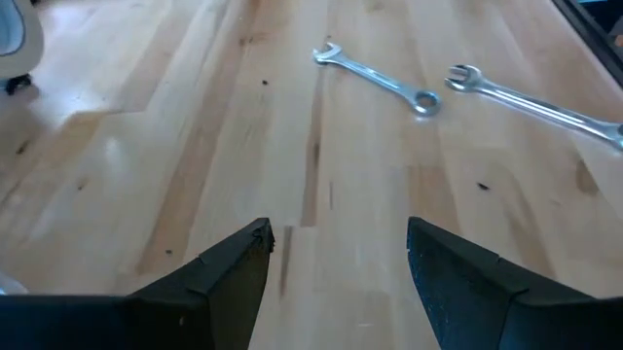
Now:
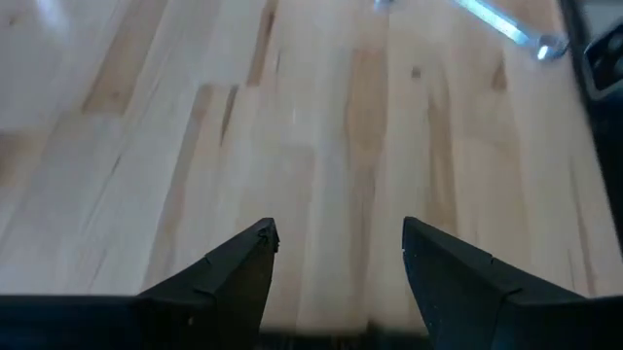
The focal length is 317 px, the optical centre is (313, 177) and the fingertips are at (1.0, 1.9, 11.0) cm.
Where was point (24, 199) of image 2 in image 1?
out of view
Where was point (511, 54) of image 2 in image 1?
[588, 151]
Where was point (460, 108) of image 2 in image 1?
[549, 220]
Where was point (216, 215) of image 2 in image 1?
out of view
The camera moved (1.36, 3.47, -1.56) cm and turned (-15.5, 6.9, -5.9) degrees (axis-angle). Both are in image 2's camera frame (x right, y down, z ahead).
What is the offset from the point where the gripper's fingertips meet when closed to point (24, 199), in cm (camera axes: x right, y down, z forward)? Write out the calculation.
In image 1: out of view, so can't triangulate
Depth ≈ 18.8 cm
Right of the camera ≈ -17.4 cm
Down from the camera ≈ 1.3 cm
From the fingertips = (right, down, depth) − fingertips = (-17.4, 1.3, 18.8) − (1.0, 1.9, 11.0) = (-18.4, -0.6, 7.8) cm
Is that point where the fingertips would close? no
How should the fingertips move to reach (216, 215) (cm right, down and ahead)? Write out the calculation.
In image 1: out of view, so can't triangulate
Depth ≈ 18.8 cm
Right of the camera = (x − centre x) × depth / focal length = (216 − 313) × 18.8 / 317 = -5.8 cm
Down from the camera = (y − centre y) × depth / focal length = (215 − 177) × 18.8 / 317 = 2.3 cm
From the fingertips = (right, down, depth) − fingertips = (-5.8, 2.3, 18.8) − (1.0, 1.9, 11.0) = (-6.8, 0.4, 7.8) cm
Is that point where the fingertips would close? no
